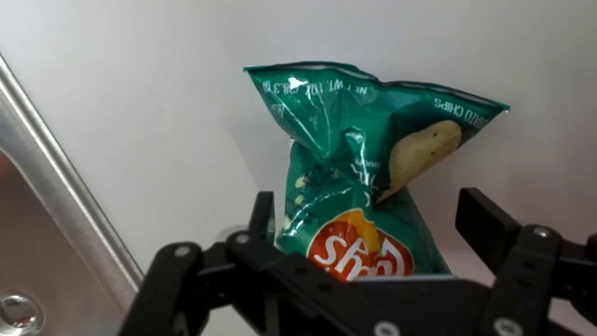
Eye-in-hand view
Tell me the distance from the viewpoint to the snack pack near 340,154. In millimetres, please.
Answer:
161 millimetres.
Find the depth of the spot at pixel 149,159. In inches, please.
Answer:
8.9 inches.
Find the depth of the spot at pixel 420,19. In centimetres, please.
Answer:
20.6 centimetres.
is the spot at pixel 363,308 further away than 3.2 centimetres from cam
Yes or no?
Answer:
Yes.
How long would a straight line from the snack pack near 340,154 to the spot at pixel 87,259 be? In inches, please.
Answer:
8.0 inches.
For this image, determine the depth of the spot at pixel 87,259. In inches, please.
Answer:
9.6 inches.
